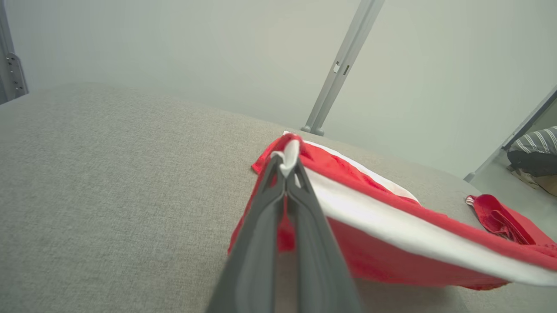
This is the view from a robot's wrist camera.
need distance the spot at (76, 179) to the spot at (192, 180)
(A) 1.2 in
(B) 8.0 in
(C) 4.3 in
(D) 2.3 in
Answer: C
What's the depth of the spot at (403, 141) in this frame?
(A) 72.0 in
(B) 36.1 in
(C) 143.8 in
Answer: B
What is the distance between the camera and the spot at (481, 164)?
(A) 41.5 in
(B) 90.1 in
Answer: A
What's farther from the viewpoint: the spot at (281, 18) or the spot at (192, 180)?
(A) the spot at (192, 180)
(B) the spot at (281, 18)
Answer: B
